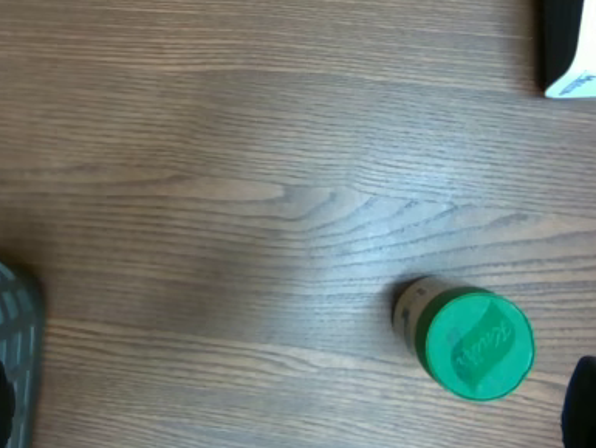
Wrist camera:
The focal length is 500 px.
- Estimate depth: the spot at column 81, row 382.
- 38.2 cm
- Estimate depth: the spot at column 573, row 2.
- 34.2 cm
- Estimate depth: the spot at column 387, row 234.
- 39.3 cm
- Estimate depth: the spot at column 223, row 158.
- 38.6 cm
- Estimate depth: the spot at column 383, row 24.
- 39.1 cm
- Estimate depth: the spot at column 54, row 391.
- 38.1 cm
